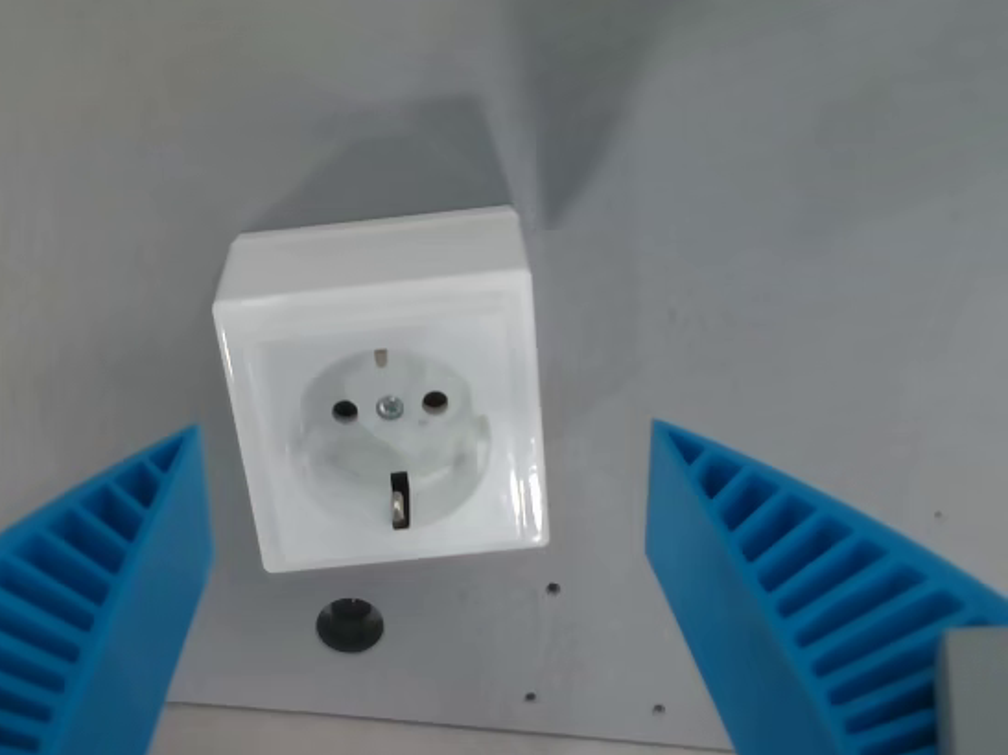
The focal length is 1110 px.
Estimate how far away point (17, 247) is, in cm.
25.2
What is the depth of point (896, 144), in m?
0.245
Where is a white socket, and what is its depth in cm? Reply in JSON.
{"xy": [378, 339], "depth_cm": 21.2}
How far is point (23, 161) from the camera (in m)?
0.243
